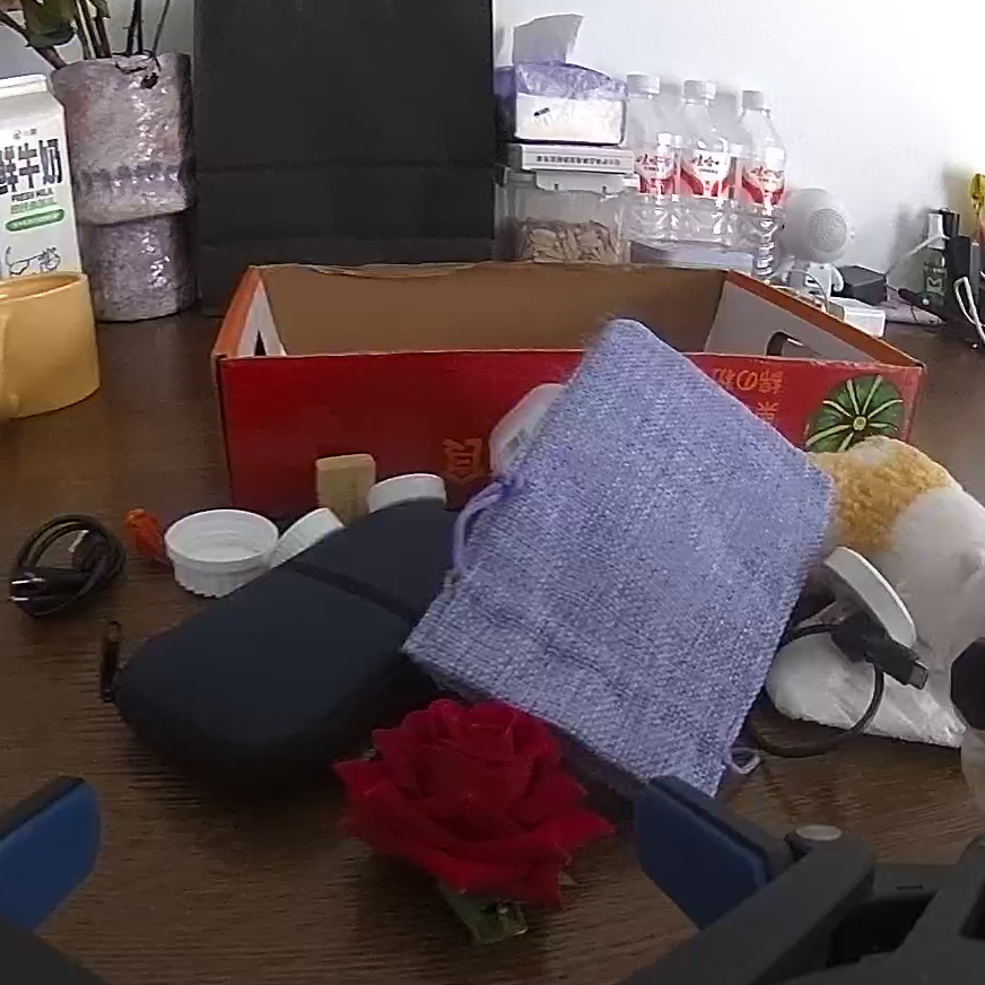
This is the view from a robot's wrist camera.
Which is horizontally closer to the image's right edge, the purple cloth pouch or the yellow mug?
the purple cloth pouch
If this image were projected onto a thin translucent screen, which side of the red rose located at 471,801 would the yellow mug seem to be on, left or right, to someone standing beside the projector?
left
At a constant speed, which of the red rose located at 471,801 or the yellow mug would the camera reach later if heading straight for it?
the yellow mug
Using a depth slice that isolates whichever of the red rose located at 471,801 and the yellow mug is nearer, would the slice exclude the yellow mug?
yes
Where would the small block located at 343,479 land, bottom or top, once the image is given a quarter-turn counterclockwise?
bottom
